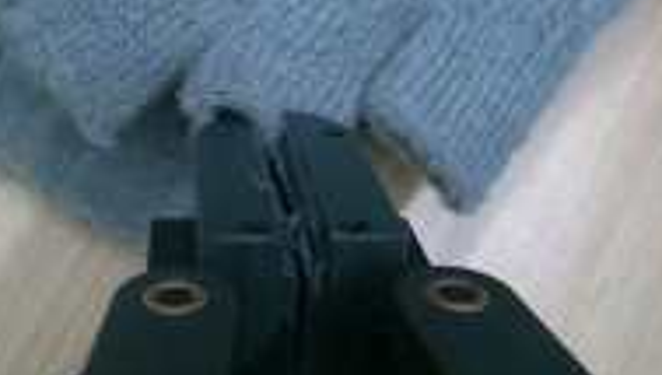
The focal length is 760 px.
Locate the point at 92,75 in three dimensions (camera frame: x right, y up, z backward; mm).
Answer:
(-34, 16, -106)

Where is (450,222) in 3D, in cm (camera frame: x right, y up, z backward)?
(2.2, -0.7, -15.3)

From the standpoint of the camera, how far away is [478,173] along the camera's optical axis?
0.129 meters

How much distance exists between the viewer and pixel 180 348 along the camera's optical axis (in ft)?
0.222

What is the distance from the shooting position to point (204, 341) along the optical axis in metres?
0.069

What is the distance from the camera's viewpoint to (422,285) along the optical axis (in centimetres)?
8.0

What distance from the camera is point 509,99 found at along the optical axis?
0.133 metres

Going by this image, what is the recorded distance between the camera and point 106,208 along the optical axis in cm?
12.2

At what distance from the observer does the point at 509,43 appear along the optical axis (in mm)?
134

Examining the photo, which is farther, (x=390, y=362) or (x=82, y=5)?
(x=82, y=5)

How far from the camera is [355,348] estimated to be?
0.085m

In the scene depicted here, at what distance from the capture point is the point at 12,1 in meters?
0.107

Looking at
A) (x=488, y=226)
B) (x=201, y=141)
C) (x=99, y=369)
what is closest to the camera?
(x=99, y=369)

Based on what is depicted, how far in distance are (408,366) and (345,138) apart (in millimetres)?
40

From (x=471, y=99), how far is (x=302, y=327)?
5.8 centimetres

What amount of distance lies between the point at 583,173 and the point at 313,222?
0.297ft

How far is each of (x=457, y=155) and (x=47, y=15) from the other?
0.068 m

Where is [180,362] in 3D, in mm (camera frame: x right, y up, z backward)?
(-13, -15, -66)

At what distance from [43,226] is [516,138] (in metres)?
0.084

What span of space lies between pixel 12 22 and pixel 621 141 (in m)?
0.122

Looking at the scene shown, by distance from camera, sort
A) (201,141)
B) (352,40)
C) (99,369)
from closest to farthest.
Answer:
(99,369) → (201,141) → (352,40)

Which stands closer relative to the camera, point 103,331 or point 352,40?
point 103,331

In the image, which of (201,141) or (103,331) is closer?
(103,331)
